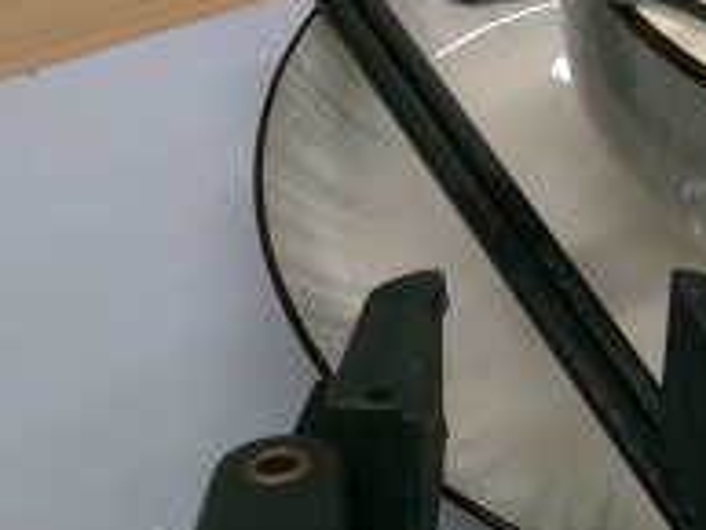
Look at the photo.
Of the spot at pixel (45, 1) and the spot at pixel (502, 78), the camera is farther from the spot at pixel (45, 1).
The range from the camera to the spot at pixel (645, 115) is 11.4 centimetres.
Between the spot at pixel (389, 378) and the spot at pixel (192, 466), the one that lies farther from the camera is the spot at pixel (192, 466).
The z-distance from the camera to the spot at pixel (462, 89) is 18.7 centimetres.
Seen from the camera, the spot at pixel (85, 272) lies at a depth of 18.5 centimetres.
